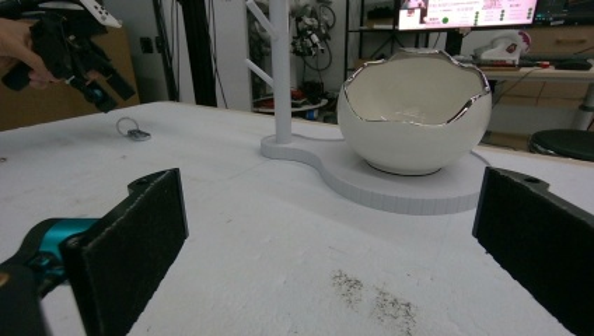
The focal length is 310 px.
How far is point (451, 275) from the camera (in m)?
0.18
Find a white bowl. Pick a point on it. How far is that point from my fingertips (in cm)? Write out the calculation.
Where the fingertips would meet: pixel (320, 185), depth ≈ 11.2 cm
White bowl: pixel (413, 108), depth ≈ 31.7 cm
Ahead = object depth - fingertip depth = 31.7 - 11.2 = 20.5 cm
Right of the fingertips ≈ 11.3 cm
Down from the fingertips ≈ -6.8 cm
Total distance = √(ahead² + right² + down²) = √(20.5² + 11.3² + (-6.8)²) = 24.4 cm
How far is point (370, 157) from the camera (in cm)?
27.5
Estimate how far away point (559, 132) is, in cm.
105.3
